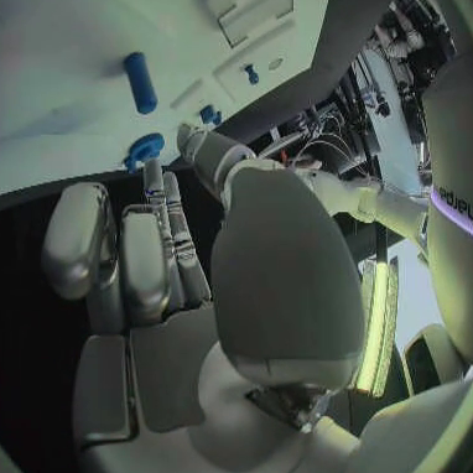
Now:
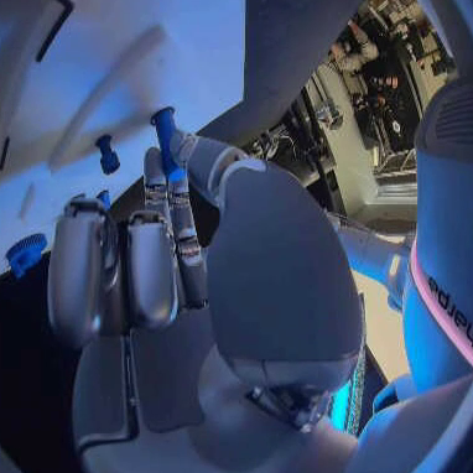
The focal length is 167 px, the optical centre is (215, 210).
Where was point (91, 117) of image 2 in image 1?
[253, 52]
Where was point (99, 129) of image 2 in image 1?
[251, 60]
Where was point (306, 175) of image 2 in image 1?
[350, 157]
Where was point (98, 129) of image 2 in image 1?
[250, 60]
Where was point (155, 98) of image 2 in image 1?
[276, 54]
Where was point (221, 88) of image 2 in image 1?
[301, 57]
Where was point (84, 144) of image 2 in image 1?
[240, 66]
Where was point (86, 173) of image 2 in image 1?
[224, 89]
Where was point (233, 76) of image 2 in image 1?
[309, 51]
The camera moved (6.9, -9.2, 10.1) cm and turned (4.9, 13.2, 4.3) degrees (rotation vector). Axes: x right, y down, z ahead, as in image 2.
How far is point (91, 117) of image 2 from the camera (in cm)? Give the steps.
In image 1: (253, 52)
Lens distortion: too large to triangulate
Depth ≈ 7.8 cm
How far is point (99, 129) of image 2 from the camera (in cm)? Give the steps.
In image 1: (251, 60)
Lens distortion: too large to triangulate
Depth ≈ 9.1 cm
